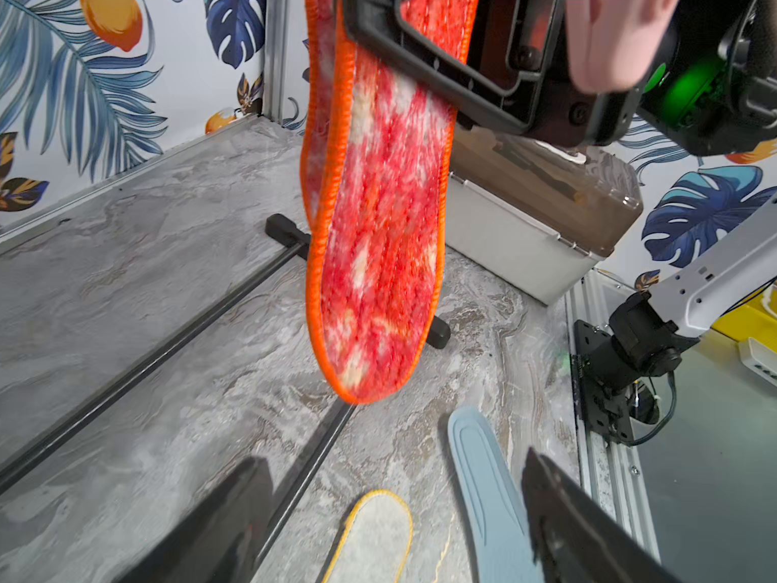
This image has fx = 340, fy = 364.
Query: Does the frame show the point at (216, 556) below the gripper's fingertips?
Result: Yes.
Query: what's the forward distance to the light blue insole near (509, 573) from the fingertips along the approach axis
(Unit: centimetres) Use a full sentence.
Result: The remaining forward travel before the fingers are even with the light blue insole near (509, 573) is 11.0 centimetres.
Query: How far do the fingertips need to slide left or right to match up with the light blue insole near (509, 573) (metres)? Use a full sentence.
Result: The lateral move that lines the hand up with the light blue insole near (509, 573) is 0.106 metres to the right.
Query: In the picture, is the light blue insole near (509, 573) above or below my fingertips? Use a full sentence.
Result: In the picture, the light blue insole near (509, 573) is below the fingertips.
